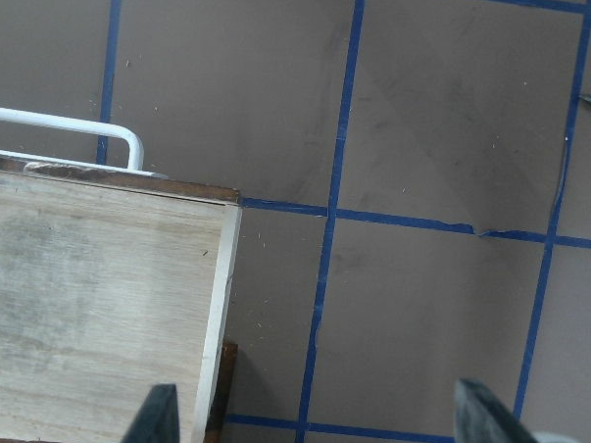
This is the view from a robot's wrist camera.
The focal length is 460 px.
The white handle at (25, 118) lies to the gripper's left.
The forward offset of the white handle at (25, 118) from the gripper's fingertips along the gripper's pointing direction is 0.184 meters.
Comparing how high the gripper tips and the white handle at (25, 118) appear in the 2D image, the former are lower.
